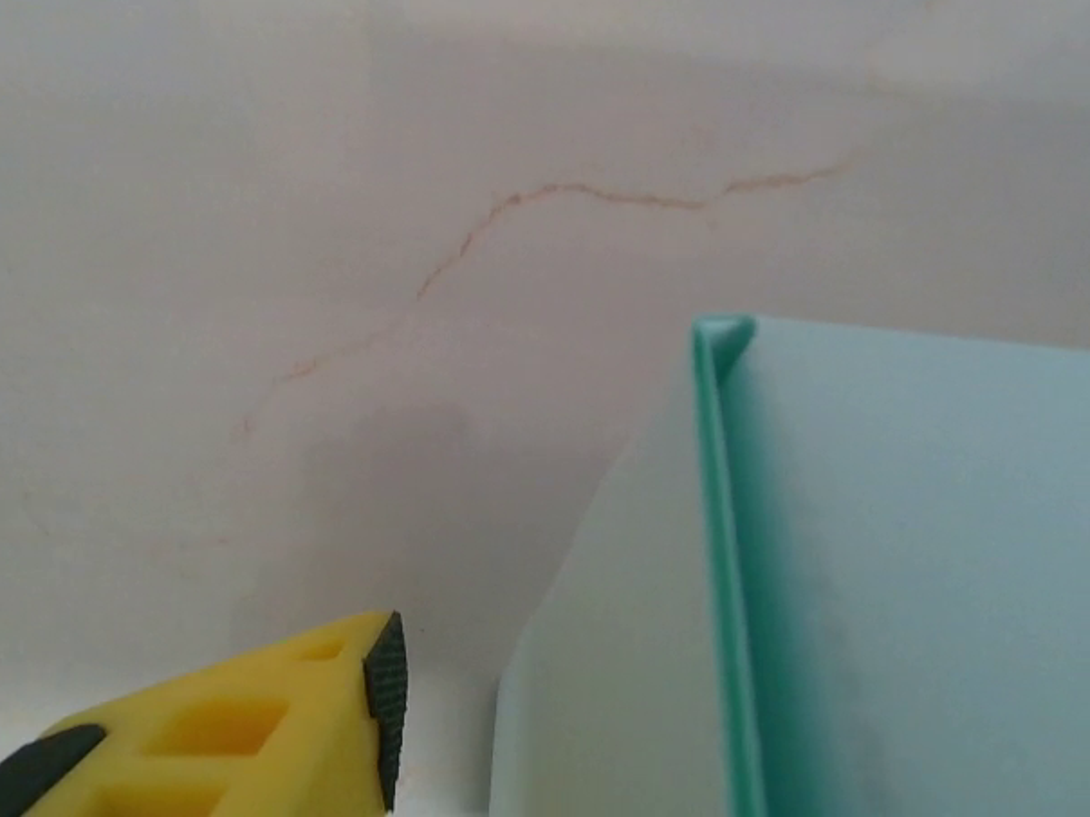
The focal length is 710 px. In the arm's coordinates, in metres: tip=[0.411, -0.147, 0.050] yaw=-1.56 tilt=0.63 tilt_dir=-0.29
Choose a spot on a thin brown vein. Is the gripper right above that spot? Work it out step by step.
Thin brown vein: pixel (648, 199)
Where the gripper would land: (493, 609)
Offset right in the image ~ 0.030 m
Offset up in the image ~ 0.077 m
Image right, in the arm's axes = (cos(yaw), sin(yaw)) = (cos(-1.56), sin(-1.56)) = (0.011, -1.000)
Image up, in the arm's axes = (-sin(yaw), cos(yaw)) = (1.000, 0.011)
Move = offset right * image right + offset up * image up = 0.030 * (0.011, -1.000) + 0.077 * (1.000, 0.011) = (0.077, -0.029) m
Goal = tip + move = (0.411, -0.147) + (0.077, -0.029) = (0.488, -0.176) m
Length of the move = sqrt(0.077**2 + (-0.029)**2) = 0.082 m
Lined up (within 0.02 m)? 0.082 >= 0.02, so no
